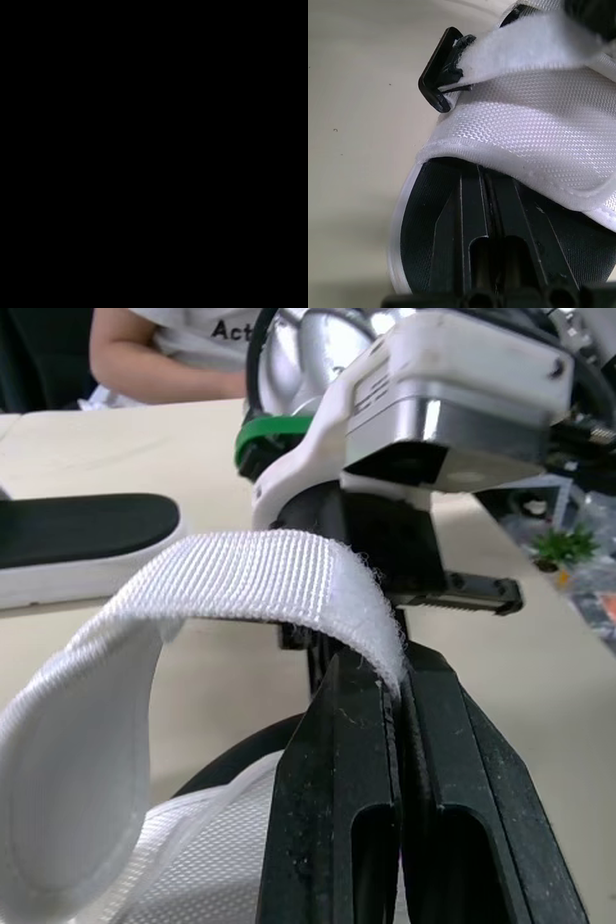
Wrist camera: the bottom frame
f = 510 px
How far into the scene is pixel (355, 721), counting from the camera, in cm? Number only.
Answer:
6.7
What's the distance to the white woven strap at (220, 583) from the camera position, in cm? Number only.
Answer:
7.4
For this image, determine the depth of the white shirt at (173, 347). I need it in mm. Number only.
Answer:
845
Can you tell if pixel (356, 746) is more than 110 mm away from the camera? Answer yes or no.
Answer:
No
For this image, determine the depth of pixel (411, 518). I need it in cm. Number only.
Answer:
15.5
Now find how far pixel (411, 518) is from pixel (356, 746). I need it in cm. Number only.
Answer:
10.6
